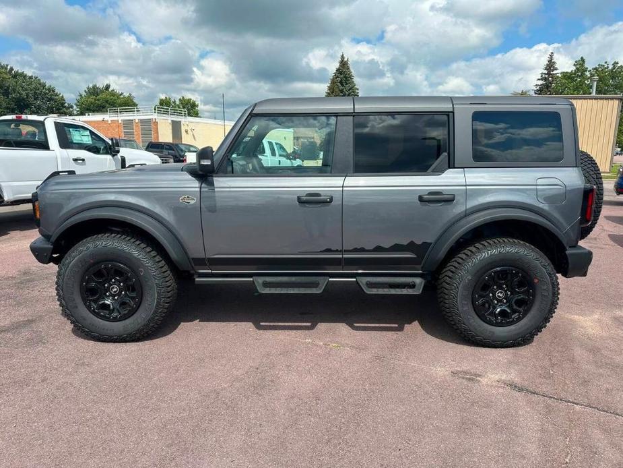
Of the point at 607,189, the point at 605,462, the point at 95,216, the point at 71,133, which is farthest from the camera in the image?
the point at 607,189

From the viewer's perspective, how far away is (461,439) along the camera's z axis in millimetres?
2434

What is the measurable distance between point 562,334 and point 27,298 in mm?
5326

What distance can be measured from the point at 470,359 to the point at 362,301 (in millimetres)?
1475

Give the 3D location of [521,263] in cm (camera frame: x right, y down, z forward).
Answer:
(164, 23, 336)

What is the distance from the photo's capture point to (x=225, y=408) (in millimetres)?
2711

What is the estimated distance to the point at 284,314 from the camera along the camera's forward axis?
4238mm

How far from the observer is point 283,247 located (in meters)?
3.48

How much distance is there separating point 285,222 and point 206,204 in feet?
2.13

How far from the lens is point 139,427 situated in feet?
8.26

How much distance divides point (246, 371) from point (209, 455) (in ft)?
2.87

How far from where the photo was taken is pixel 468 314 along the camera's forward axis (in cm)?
346

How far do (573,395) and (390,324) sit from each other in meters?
1.56

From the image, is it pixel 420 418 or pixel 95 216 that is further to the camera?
pixel 95 216

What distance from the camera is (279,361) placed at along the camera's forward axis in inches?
130

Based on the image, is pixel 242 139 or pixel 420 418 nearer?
pixel 420 418

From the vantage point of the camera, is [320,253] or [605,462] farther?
[320,253]

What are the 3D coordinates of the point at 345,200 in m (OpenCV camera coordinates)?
(0.26, -0.26, 3.37)

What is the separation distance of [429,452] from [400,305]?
2.25 metres

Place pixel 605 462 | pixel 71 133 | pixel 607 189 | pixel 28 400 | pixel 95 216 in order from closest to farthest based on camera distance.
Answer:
pixel 605 462
pixel 28 400
pixel 95 216
pixel 71 133
pixel 607 189

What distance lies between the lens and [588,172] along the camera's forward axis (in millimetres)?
4102

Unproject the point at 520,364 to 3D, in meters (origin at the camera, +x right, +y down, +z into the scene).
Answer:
(1.58, 0.99, 3.27)

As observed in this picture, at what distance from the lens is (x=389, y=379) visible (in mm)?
3055
